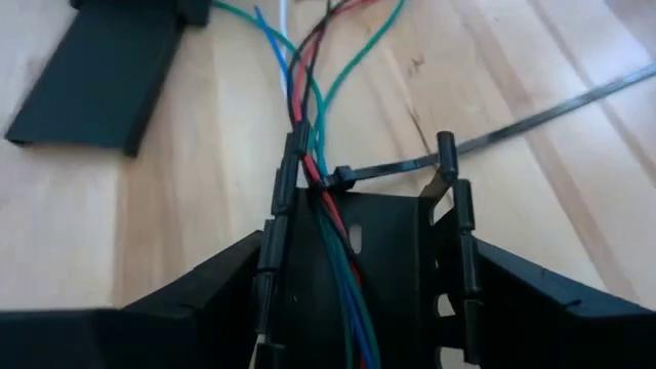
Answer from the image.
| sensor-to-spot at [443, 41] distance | 18.0 cm. |
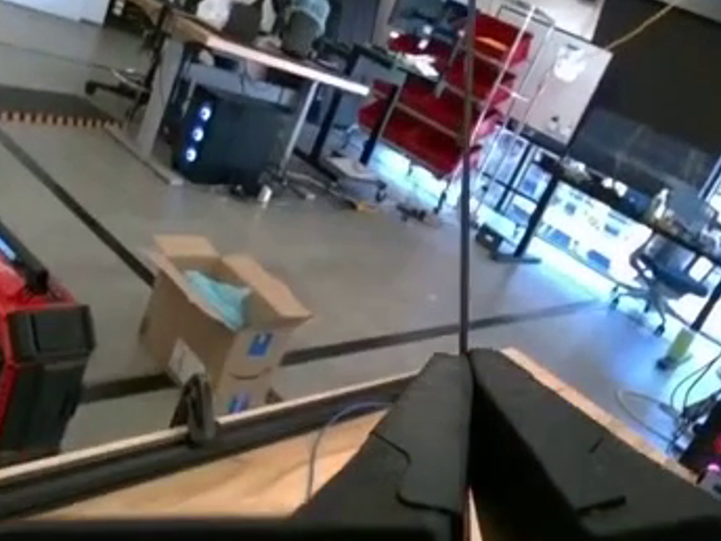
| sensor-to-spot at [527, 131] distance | 491.4 cm. |
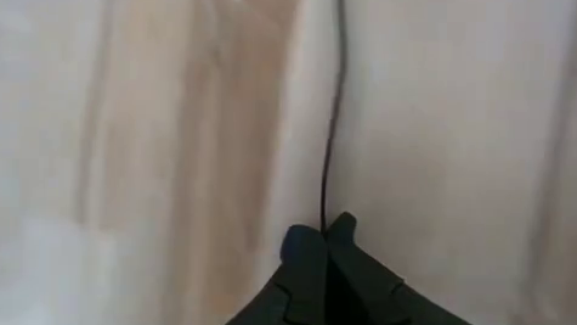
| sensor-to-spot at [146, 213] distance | 12.9 cm. |
